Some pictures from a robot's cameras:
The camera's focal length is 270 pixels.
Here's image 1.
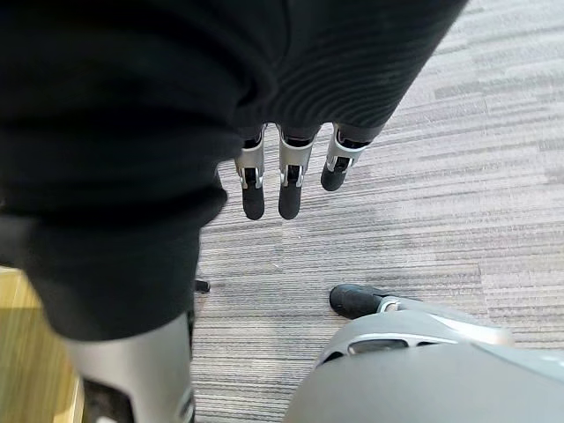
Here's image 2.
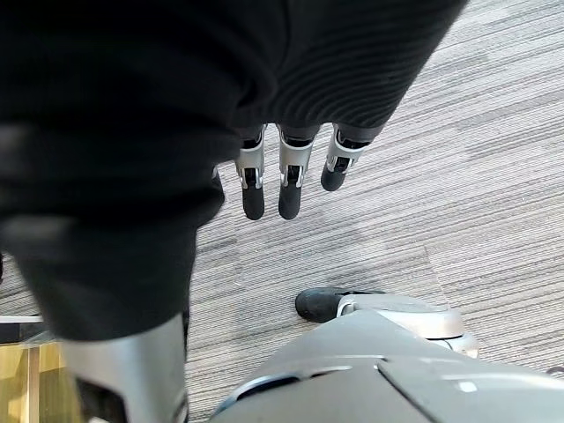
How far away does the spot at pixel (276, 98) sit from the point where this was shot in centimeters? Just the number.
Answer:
6.6
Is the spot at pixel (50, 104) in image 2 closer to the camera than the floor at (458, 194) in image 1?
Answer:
Yes
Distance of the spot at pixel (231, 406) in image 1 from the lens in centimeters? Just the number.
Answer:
54.3
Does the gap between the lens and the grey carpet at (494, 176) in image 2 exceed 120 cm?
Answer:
No
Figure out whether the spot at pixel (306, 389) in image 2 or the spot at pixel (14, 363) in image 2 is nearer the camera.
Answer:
spot at pixel (306, 389) in image 2
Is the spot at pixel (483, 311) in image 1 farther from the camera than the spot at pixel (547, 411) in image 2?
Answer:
Yes
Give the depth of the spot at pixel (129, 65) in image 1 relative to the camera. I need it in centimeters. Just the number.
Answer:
3.7
